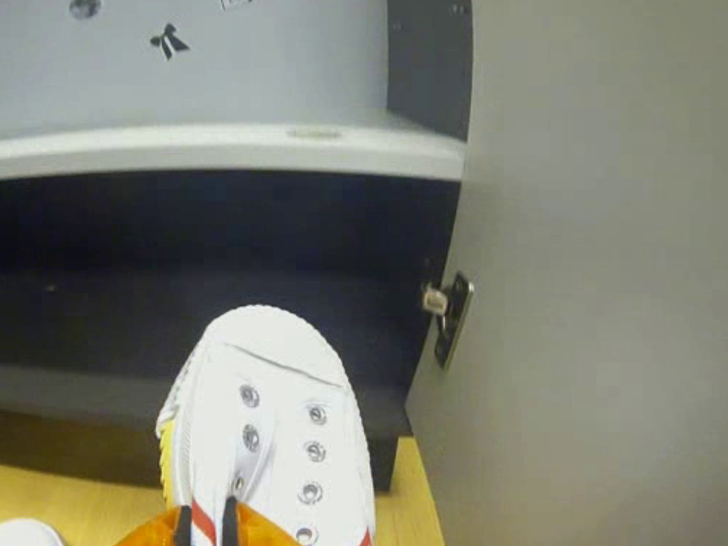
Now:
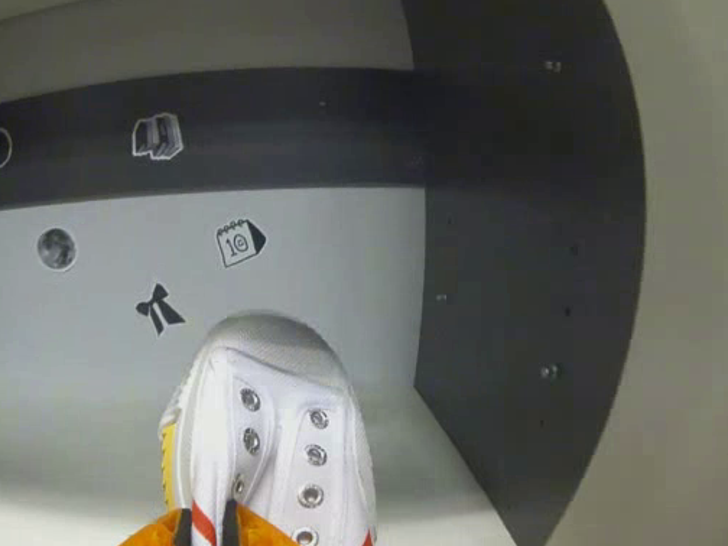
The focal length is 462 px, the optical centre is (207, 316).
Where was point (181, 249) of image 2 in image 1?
[188, 0]
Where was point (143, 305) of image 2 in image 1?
[156, 39]
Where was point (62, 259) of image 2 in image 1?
[90, 12]
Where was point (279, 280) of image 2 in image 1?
[269, 20]
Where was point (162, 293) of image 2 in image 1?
[172, 30]
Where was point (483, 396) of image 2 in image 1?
[428, 71]
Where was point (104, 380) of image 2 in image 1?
[119, 109]
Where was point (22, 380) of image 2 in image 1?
[46, 120]
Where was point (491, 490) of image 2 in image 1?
[445, 131]
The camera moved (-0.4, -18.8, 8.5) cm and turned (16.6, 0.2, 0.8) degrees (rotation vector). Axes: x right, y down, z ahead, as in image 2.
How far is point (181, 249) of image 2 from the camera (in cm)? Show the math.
In image 1: (188, 0)
Lens distortion: too large to triangulate
Estimated depth ≈ 38.9 cm
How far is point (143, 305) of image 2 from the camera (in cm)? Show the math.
In image 1: (156, 39)
Lens distortion: too large to triangulate
Estimated depth ≈ 40.8 cm
